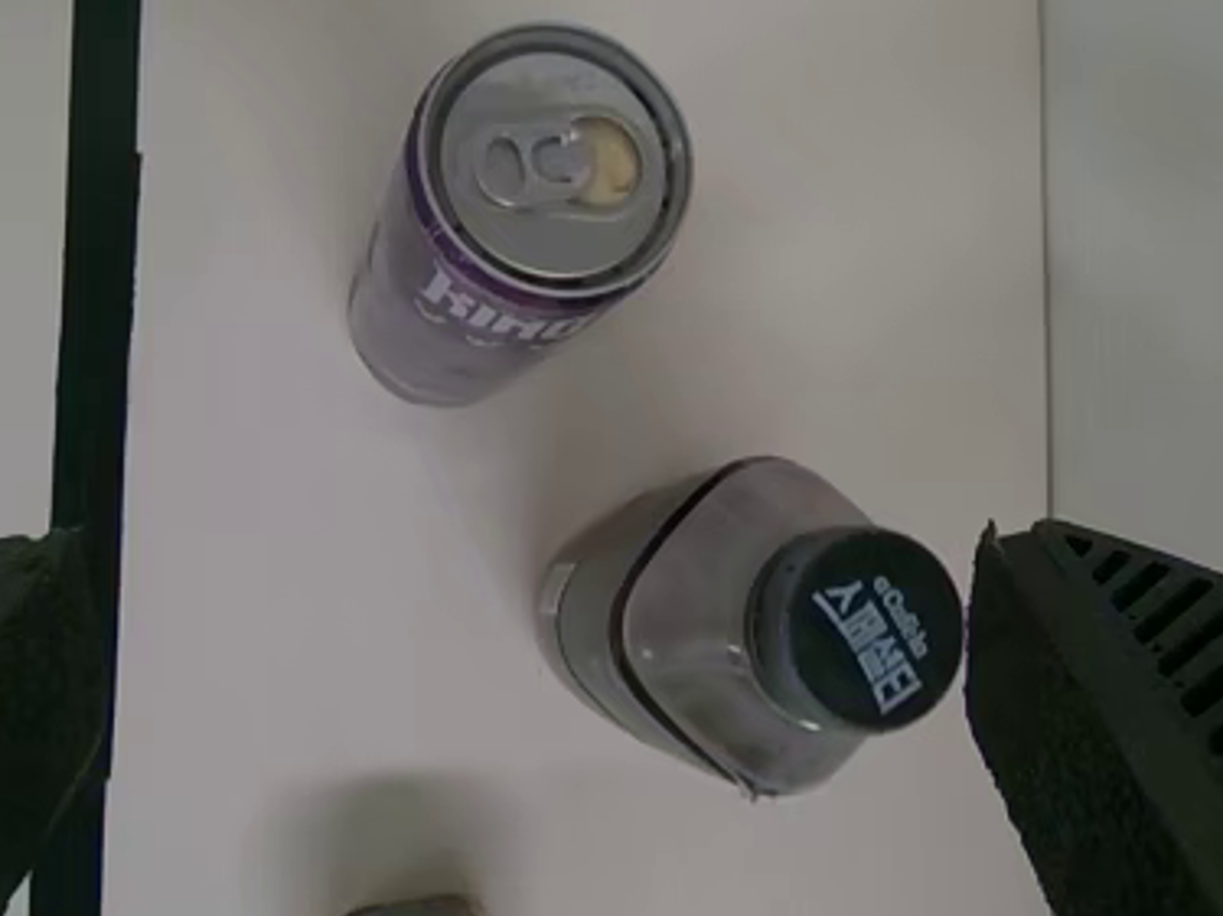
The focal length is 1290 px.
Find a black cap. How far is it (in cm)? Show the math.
Location: (859, 614)
Opposite edges: (856, 529), (856, 725)
Span in the image = 725 - 529 = 196 px
True span ≈ 3.7 cm
Distance = focal length · true span / span in the image = 1290 · 3.7 / 196 = 24.4 cm
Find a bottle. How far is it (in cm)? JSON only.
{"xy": [748, 627], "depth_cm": 25.3}
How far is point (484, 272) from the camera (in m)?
0.244
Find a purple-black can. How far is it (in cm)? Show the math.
Location: (539, 187)
Opposite edges: (396, 179), (652, 270)
Span in the image = √((652 - 396)² + (270 - 179)²) = 272 px
True span ≈ 5.2 cm
Distance = focal length · true span / span in the image = 1290 · 5.2 / 272 = 24.7 cm
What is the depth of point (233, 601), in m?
0.367
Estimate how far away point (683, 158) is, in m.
0.255
